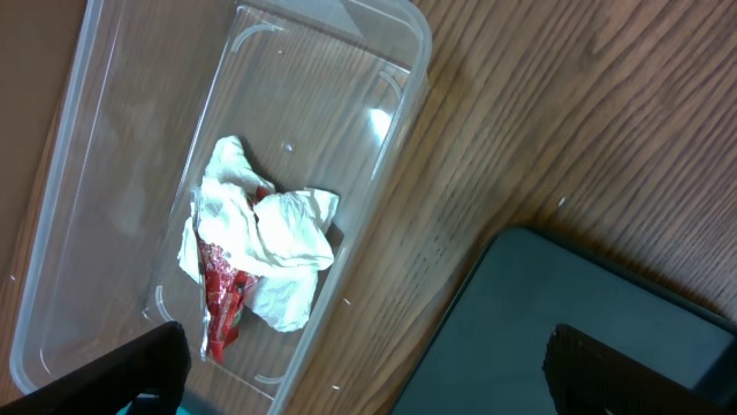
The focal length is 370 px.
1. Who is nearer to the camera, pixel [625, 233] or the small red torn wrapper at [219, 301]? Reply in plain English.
pixel [625, 233]
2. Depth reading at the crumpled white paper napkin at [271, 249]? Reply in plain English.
26.3 centimeters or so.
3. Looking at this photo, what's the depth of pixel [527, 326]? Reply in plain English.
The camera is 25.5 centimeters from pixel [527, 326].
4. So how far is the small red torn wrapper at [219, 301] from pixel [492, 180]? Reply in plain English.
I'd say 21.7 centimeters.
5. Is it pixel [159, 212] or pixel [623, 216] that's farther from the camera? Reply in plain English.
The farther one is pixel [159, 212].
